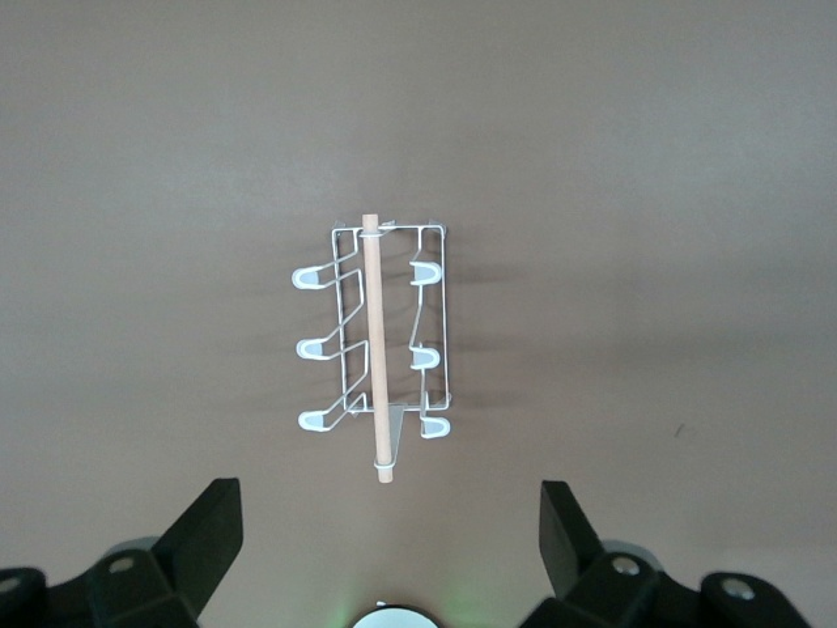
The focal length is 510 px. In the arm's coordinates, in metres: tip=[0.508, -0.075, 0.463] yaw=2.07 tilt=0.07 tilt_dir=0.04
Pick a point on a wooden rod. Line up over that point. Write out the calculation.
Wooden rod: pixel (370, 219)
Spot straight below the gripper: (426, 312)
Gap right in the image ≈ -0.041 m
Gap up in the image ≈ 0.106 m
Image right, in the arm's axes = (cos(yaw), sin(yaw)) = (cos(2.07), sin(2.07)) = (-0.479, 0.878)
Image up, in the arm's axes = (-sin(yaw), cos(yaw)) = (-0.878, -0.479)
Move = gap right × image right + gap up × image up = -0.041 × (-0.479, 0.878) + 0.106 × (-0.878, -0.479) = (-0.073, -0.087) m
Target = tip + move = (0.508, -0.075) + (-0.073, -0.087) = (0.435, -0.162) m
Length of the move = √((-0.073)² + (-0.087)²) = 0.114 m
Already lined up (within 0.02 m)? 0.114 ≥ 0.02, so no
